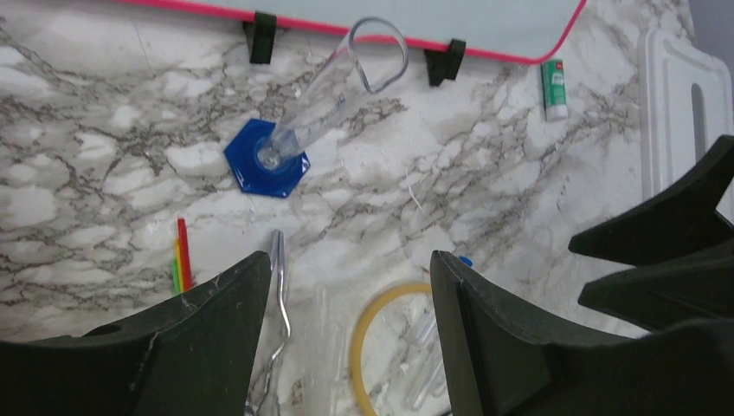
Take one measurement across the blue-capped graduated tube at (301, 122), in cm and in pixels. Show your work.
Real size ≈ 16.0 cm
Opposite edges: (240, 187), (394, 26)
Apparent size = √((394 − 240)² + (187 − 26)²) = 223 px
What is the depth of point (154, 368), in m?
0.067
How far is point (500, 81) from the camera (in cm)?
36.7
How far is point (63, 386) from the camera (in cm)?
5.0
